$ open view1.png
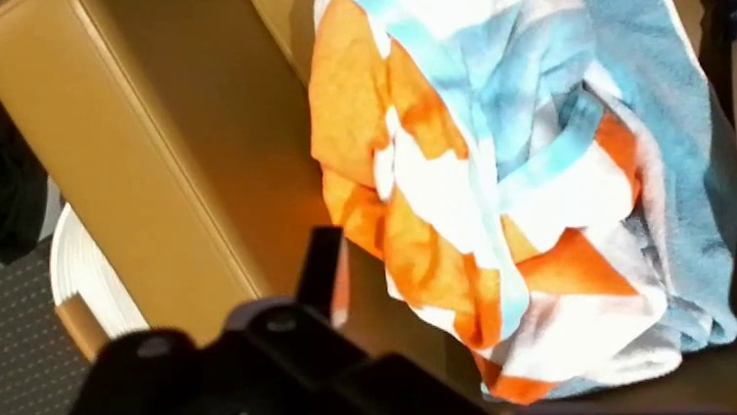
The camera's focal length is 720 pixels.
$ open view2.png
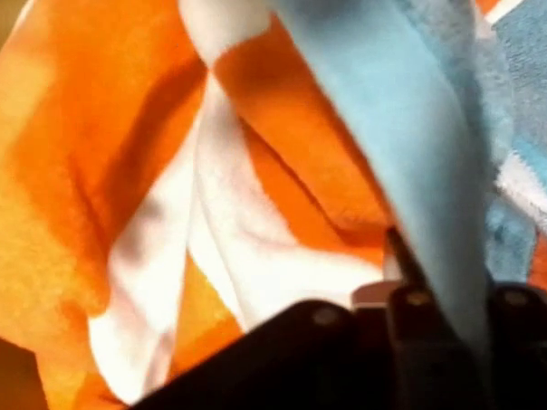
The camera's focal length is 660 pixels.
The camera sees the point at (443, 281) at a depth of 5.1 inches.
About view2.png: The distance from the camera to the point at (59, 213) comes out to 10.6 inches.
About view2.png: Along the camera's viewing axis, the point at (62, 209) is 10.6 inches out.
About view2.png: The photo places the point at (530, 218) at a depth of 11.2 inches.
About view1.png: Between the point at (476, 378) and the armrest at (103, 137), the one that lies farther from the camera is the point at (476, 378).
